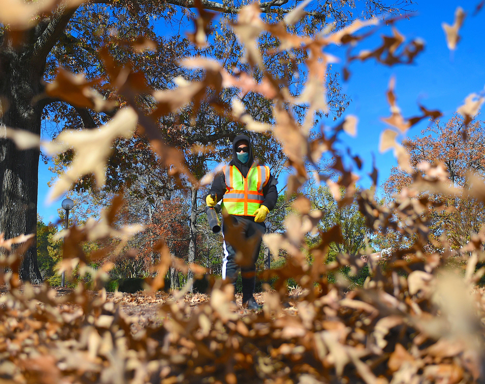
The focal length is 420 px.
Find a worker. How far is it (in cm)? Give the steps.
Location: (243, 210)
Edge pixels: (243, 135), (245, 307)
Apparent span = sqrt((245 - 243)^2 + (307 - 135)^2) = 172 px
Physical span ≈ 190.6 cm
Depth = focal length * physical span / apparent span = 420 * 190.6 / 172 = 465.4 cm
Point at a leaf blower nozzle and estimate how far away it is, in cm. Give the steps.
Location: (213, 216)
Edge pixels: (211, 193), (215, 233)
Apparent span = sqrt((215 - 211)^2 + (233 - 193)^2) = 40 px
Physical span ≈ 41.9 cm
Depth = focal length * physical span / apparent span = 420 * 41.9 / 40 = 439.9 cm
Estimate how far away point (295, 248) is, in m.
1.777
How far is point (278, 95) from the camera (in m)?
1.760
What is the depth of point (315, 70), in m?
1.739
